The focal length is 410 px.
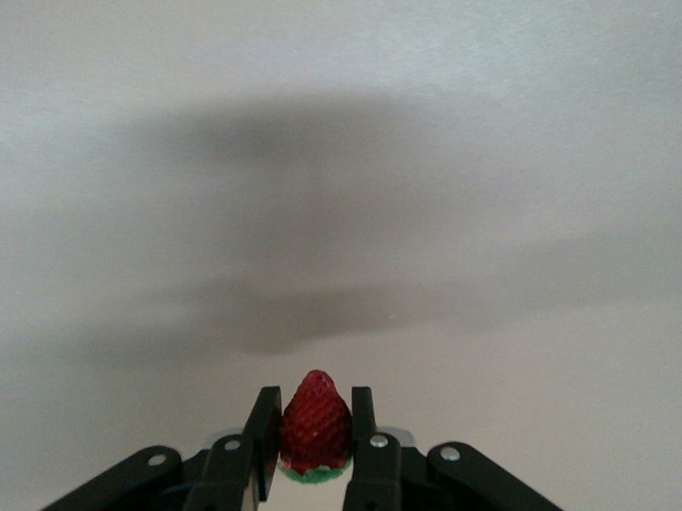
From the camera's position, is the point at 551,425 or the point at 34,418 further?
the point at 34,418

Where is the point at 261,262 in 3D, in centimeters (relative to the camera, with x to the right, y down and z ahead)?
(-4.7, 0.3, 23.8)

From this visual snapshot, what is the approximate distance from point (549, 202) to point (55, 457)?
37.8 centimetres

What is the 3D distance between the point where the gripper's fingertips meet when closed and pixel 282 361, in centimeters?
10.3

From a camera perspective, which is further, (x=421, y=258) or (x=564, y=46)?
(x=421, y=258)

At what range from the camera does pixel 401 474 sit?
4.09 inches

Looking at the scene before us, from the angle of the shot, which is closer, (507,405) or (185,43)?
(185,43)

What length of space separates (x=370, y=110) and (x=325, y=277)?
95 millimetres

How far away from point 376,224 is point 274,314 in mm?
84

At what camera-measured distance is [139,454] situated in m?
0.109

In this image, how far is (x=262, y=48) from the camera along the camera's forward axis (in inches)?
7.69

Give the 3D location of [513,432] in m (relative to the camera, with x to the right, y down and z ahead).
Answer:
(0.114, 0.118, 0.274)

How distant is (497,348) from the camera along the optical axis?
0.823ft

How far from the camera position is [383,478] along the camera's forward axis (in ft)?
0.315

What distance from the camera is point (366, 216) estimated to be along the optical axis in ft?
0.737

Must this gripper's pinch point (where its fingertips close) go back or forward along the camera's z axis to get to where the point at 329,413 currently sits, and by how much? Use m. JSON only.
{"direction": "back", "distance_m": 0.024}

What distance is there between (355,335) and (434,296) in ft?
0.175

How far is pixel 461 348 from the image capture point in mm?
252

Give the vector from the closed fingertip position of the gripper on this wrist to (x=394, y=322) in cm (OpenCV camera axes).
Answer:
(4.2, -2.1, 8.4)

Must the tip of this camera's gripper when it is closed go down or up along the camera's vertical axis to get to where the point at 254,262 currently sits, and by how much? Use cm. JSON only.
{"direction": "up", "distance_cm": 5.7}

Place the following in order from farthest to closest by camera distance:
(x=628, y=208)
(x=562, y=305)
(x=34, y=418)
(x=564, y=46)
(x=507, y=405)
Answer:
(x=34, y=418)
(x=507, y=405)
(x=562, y=305)
(x=628, y=208)
(x=564, y=46)

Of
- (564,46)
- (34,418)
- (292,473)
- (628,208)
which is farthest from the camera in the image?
(34,418)

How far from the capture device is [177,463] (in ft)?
0.359

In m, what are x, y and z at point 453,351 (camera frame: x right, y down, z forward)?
(0.068, 0.058, 0.254)

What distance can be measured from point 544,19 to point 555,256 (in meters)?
0.118

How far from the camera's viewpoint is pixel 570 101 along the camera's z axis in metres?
0.197

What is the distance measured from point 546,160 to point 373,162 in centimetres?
8.7
